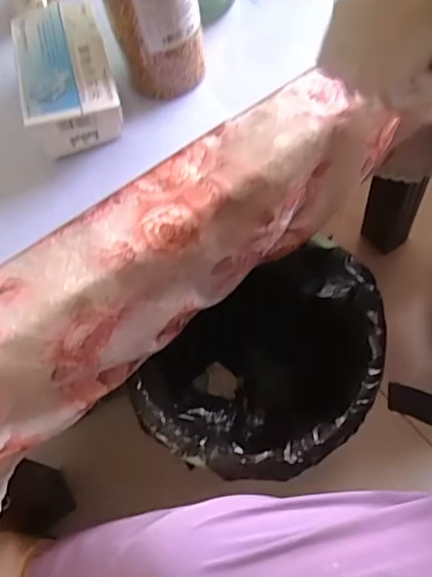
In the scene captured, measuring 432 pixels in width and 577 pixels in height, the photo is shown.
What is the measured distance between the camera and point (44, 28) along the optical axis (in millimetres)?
440

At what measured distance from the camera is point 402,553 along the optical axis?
1.147 feet

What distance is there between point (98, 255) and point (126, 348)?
0.099 meters

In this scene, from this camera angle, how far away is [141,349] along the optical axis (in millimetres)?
487

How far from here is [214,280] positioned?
19.53 inches

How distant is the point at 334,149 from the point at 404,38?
25.2 centimetres

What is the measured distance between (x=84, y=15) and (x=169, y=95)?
93 millimetres

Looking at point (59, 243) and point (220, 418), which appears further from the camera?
point (220, 418)

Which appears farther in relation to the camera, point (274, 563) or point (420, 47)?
point (274, 563)

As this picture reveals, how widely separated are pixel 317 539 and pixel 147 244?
0.779 ft

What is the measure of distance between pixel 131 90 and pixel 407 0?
0.964 ft

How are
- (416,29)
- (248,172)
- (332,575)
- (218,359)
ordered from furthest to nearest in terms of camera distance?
(218,359), (248,172), (332,575), (416,29)

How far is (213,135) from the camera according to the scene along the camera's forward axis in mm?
446

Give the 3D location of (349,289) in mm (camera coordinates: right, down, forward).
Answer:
(146, 1, 573)

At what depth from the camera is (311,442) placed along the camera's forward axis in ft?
1.660

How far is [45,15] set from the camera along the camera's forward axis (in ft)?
1.463

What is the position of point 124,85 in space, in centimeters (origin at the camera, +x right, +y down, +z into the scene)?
(-7.7, -17.4, 45.8)

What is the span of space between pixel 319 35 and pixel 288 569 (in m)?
0.533

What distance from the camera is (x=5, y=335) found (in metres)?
0.389

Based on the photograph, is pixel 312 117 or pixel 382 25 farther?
pixel 312 117

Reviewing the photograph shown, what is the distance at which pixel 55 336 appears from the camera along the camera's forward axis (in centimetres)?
40.3

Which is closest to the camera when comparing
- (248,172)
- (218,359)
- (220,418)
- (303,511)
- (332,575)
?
(332,575)

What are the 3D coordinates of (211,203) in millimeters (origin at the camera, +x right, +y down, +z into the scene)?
(-3, -68, 424)
